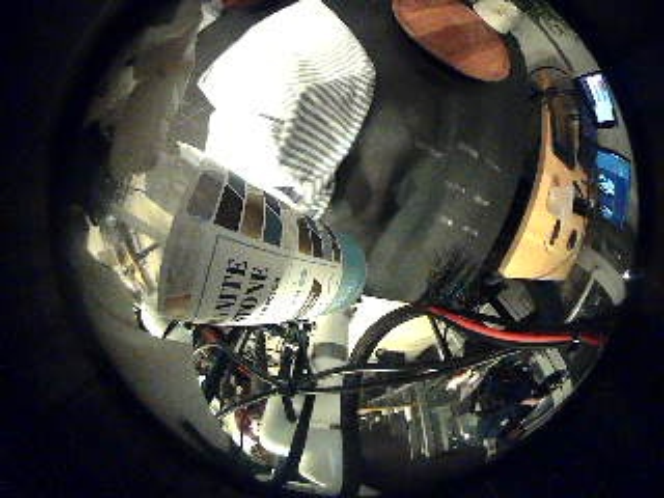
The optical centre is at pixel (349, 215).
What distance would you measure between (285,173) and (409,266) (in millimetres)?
278

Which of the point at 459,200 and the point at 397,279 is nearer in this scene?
the point at 459,200

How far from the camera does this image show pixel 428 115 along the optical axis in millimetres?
219

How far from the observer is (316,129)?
0.587 feet

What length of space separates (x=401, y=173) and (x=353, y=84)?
15.6cm

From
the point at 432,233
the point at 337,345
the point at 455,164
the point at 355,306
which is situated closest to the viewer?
the point at 455,164

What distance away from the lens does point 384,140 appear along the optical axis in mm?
233

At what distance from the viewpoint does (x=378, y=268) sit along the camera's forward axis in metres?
0.295

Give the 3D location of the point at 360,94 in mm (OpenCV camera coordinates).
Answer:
(9, -166, 194)

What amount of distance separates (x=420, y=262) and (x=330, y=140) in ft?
0.899

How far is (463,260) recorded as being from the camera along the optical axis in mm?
288

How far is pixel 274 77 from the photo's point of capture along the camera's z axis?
187 mm

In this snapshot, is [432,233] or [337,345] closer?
[432,233]

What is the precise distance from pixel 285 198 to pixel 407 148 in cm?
20.4

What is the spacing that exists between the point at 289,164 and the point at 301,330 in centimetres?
61.2

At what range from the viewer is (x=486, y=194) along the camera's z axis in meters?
0.248

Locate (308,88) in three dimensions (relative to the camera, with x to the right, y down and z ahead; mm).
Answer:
(-52, -139, 147)

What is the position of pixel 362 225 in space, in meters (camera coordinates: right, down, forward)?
(0.015, 0.028, 0.271)

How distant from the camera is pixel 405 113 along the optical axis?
220 mm

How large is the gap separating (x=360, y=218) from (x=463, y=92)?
30.8 centimetres

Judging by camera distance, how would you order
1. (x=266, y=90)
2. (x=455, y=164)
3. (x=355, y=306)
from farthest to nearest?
(x=355, y=306)
(x=455, y=164)
(x=266, y=90)

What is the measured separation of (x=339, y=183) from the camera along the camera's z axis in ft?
0.825

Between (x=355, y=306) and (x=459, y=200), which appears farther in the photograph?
(x=355, y=306)
